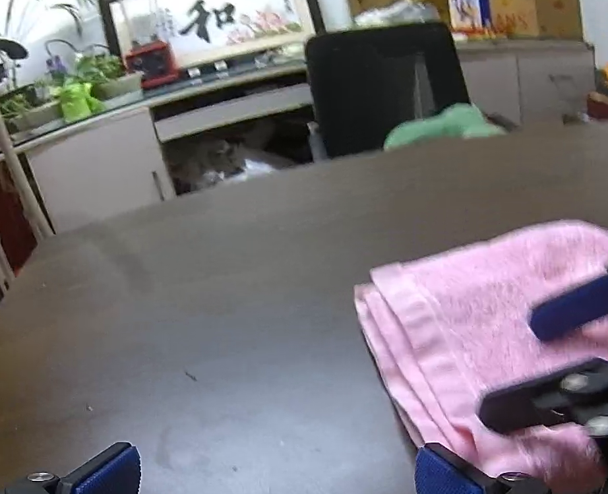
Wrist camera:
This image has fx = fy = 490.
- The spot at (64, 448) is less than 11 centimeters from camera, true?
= no
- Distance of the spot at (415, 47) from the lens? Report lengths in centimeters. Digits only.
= 134.8
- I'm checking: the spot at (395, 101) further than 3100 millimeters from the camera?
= no
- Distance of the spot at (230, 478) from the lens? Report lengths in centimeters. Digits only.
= 19.4
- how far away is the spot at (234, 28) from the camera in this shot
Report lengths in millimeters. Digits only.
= 1913
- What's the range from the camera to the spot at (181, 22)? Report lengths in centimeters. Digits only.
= 186.8
